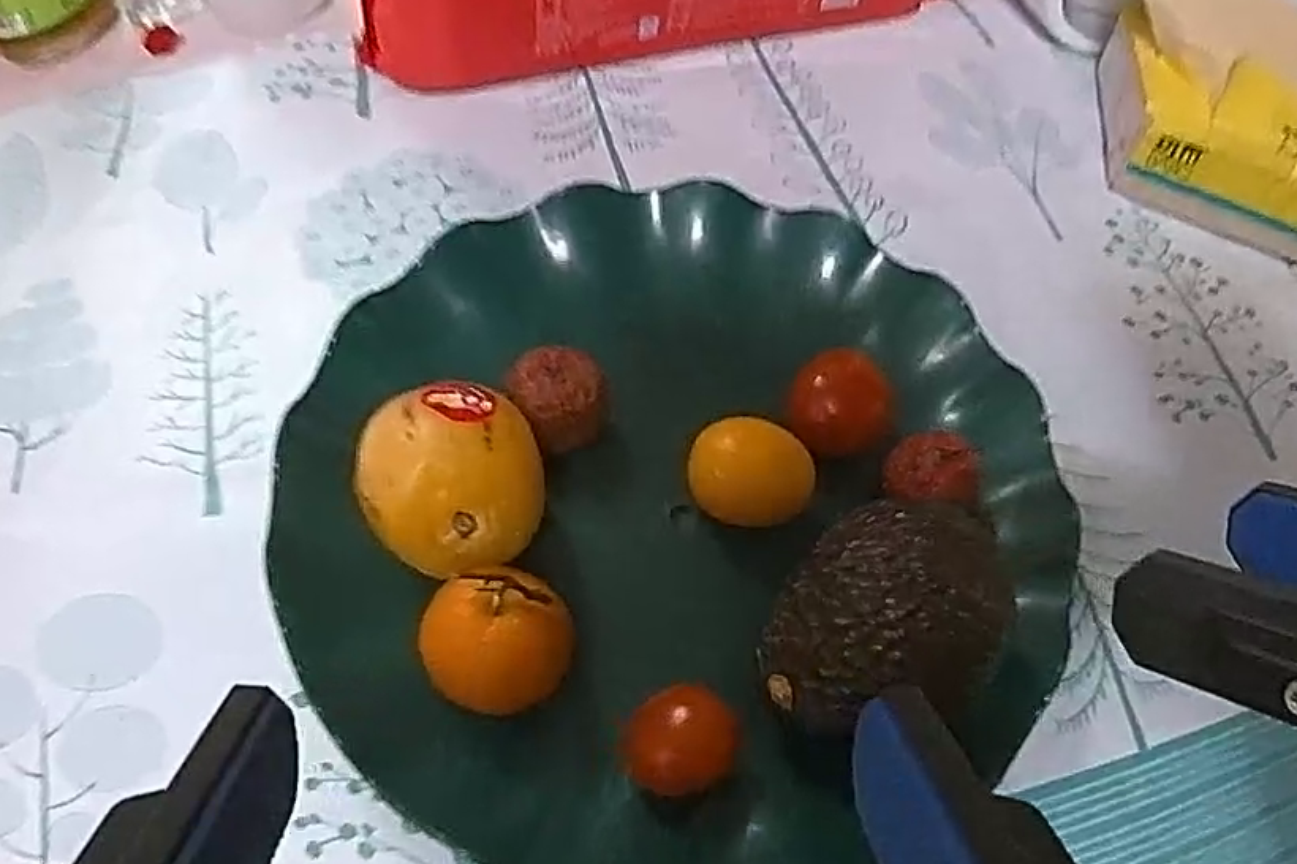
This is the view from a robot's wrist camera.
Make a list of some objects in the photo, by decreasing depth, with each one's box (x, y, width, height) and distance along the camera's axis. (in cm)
1. red cherry tomato: [785, 348, 110, 109]; 28.7 cm
2. orange fruit: [686, 416, 130, 111]; 27.1 cm
3. orange fruit: [353, 381, 191, 197]; 25.0 cm
4. orange fruit: [418, 567, 156, 150]; 24.4 cm
5. red cherry tomato: [620, 684, 119, 114]; 23.9 cm
6. dark brown avocado: [758, 500, 256, 236]; 22.5 cm

